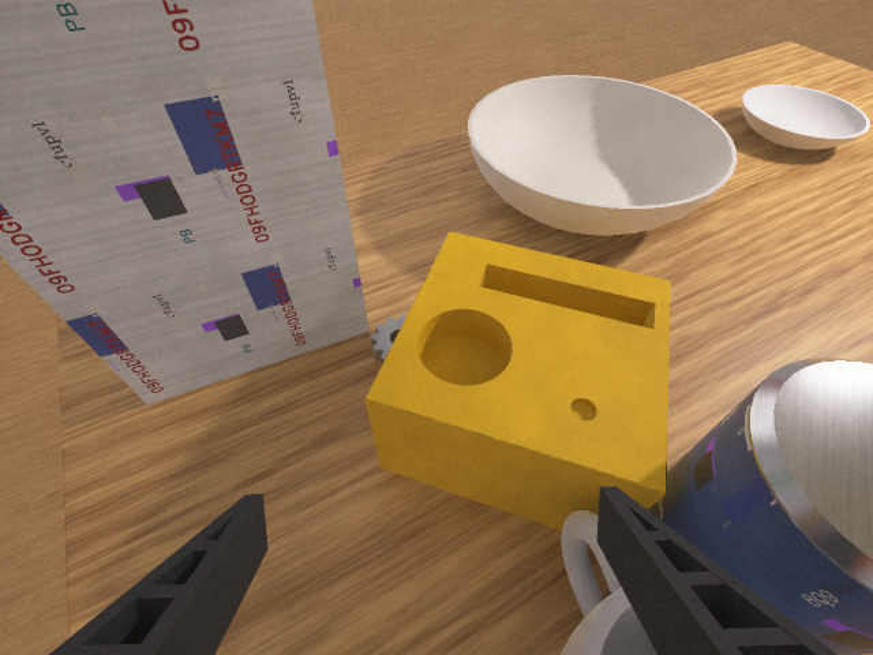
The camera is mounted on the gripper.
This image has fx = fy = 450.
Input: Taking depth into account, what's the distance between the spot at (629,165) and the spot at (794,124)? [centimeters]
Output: 21 centimeters
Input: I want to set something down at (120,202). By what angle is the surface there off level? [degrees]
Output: 90°
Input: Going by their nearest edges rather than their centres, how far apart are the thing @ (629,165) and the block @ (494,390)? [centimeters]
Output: 7 centimeters
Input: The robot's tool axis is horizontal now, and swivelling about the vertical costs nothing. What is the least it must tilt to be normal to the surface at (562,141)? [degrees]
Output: 56°
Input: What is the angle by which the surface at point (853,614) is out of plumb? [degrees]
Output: 0°
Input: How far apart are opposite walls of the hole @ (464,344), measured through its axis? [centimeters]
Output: 4 centimeters
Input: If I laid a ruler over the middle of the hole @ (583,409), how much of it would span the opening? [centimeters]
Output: 1 centimeter
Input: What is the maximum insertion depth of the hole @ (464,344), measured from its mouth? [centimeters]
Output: 2 centimeters
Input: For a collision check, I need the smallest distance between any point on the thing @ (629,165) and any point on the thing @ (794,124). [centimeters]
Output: 10 centimeters
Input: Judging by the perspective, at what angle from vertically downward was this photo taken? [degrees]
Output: 39°
